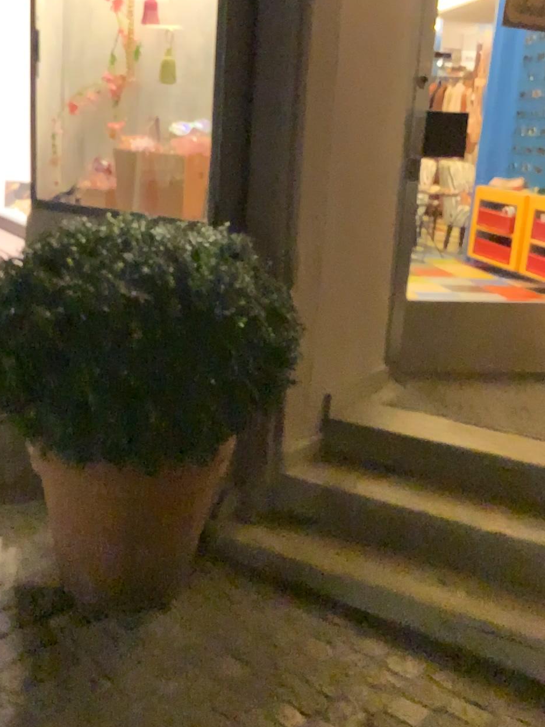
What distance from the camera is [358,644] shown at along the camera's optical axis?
2442 millimetres

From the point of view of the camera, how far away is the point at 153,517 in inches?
93.4

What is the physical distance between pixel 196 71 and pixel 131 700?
177 cm

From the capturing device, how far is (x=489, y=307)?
3.99m

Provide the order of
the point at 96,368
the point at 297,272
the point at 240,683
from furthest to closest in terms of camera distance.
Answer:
the point at 297,272, the point at 240,683, the point at 96,368

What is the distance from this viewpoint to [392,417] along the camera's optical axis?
126 inches

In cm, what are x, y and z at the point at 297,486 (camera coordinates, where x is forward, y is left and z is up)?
(297, -8, -39)

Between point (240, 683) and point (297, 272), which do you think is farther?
point (297, 272)

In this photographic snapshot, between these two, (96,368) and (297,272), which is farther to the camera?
(297,272)

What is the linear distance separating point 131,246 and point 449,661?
1333 mm

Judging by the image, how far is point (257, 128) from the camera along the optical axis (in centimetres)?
267

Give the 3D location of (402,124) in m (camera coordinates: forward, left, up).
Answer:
(3.15, -0.43, 0.80)

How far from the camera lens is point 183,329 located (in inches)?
83.2

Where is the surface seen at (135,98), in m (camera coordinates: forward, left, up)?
(2.92, 0.42, 0.82)

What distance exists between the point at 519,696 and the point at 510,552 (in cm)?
44

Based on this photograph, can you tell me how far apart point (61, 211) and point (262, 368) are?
109 centimetres

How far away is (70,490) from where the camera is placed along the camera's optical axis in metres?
2.36

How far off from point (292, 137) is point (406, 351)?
140cm

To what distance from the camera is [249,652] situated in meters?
2.35

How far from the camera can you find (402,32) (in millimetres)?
3034

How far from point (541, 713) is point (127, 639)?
3.42ft

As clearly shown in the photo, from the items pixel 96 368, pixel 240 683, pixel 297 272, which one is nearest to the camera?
pixel 96 368
